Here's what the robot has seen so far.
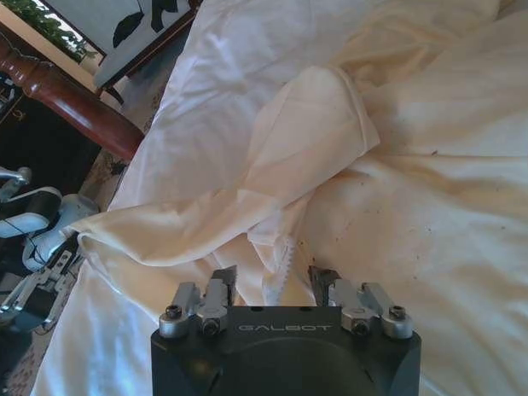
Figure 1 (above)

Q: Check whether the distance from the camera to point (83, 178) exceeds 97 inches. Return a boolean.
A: True
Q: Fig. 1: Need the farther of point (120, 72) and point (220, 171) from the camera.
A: point (120, 72)
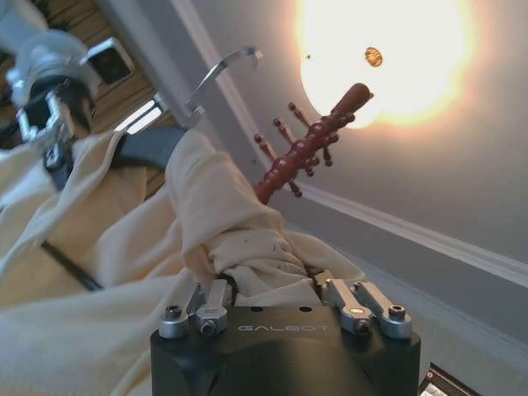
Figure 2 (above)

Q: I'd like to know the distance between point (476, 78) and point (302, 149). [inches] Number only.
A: 51.5
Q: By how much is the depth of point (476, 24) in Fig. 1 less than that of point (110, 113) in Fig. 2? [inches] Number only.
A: 169.7
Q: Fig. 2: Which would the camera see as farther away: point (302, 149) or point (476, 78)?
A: point (476, 78)
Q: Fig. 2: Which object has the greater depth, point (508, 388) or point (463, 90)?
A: point (508, 388)
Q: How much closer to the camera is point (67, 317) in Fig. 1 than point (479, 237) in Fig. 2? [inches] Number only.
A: 84.1
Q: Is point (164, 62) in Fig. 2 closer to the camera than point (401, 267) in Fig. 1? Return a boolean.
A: False
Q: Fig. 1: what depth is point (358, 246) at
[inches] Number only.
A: 9.3
